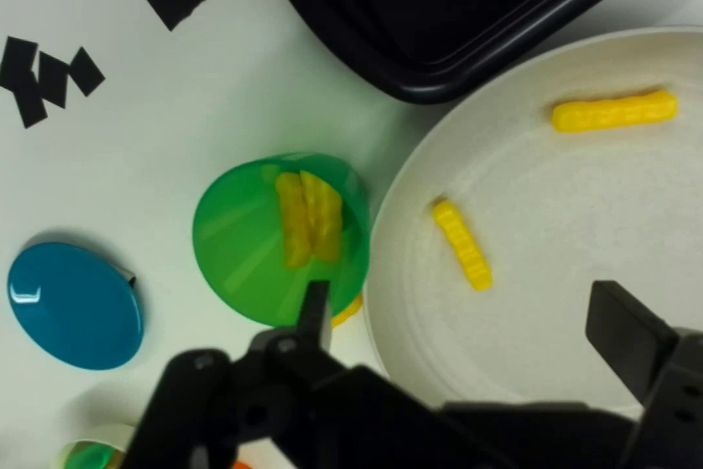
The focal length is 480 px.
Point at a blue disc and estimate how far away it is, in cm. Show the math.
Location: (77, 306)
Edges: (8, 271), (142, 338)
Span in the image = sqrt((142 - 8)**2 + (338 - 271)**2) = 150 px
Physical span ~ 10.0 cm
Distance = focal length * physical span / span in the image = 480 * 10.0 / 150 = 32.0 cm
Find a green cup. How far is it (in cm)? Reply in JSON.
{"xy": [235, 228], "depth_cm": 23.8}
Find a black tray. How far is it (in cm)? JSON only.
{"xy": [441, 59], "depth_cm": 23.9}
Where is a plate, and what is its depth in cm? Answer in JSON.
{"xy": [551, 215], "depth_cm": 25.8}
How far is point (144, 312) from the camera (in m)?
0.325
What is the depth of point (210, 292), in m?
0.312
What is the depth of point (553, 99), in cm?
23.1
